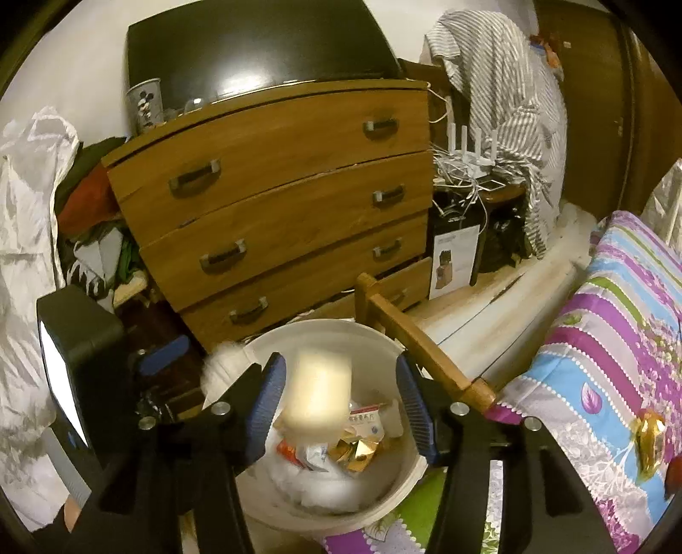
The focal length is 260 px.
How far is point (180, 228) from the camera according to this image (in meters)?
0.46

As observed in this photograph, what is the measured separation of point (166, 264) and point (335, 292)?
0.49 meters

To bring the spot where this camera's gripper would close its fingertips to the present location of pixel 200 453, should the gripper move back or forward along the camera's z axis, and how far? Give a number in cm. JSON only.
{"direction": "back", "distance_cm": 7.4}

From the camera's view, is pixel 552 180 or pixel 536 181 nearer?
pixel 536 181

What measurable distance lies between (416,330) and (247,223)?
41.5 cm

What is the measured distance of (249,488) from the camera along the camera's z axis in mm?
237

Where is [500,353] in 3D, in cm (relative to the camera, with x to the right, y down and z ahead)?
(59.2, 23.4, 82.4)

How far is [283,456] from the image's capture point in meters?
0.35

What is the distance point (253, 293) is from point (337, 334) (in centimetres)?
38.7

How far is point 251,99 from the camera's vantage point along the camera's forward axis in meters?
0.39

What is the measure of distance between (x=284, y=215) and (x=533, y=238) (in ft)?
3.96

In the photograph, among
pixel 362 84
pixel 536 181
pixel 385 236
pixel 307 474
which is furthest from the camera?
pixel 536 181

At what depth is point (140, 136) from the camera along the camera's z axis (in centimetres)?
31.3

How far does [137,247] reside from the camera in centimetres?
48.4

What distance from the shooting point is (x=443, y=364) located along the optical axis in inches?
10.87

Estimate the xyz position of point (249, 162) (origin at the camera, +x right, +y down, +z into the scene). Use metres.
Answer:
(-0.186, -0.260, 0.464)

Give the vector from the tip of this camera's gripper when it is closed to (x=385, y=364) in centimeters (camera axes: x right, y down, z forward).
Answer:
(5.5, 5.4, 18.2)

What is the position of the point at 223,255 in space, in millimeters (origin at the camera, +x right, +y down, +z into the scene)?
(-255, -75, 527)

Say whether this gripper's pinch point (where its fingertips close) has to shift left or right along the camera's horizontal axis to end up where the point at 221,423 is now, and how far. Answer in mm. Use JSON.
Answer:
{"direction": "left", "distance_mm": 38}

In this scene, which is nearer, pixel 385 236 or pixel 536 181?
pixel 385 236

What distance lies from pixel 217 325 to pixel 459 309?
894mm

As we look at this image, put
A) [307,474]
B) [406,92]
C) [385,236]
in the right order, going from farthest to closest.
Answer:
1. [385,236]
2. [406,92]
3. [307,474]

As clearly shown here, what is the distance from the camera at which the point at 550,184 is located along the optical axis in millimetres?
995

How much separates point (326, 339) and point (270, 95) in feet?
1.55

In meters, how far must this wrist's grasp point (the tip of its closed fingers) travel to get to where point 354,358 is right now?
0.23

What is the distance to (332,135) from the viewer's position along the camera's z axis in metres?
0.52

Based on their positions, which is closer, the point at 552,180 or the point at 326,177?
the point at 326,177
